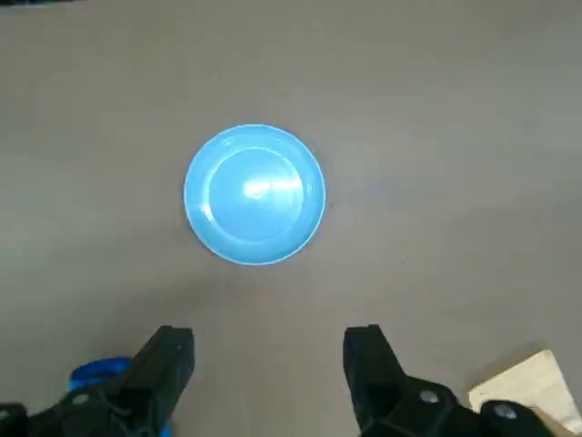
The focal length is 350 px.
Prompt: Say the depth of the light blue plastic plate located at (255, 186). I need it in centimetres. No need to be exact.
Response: 51 cm, roughly.

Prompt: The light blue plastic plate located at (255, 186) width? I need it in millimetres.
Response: Something like 198 mm.

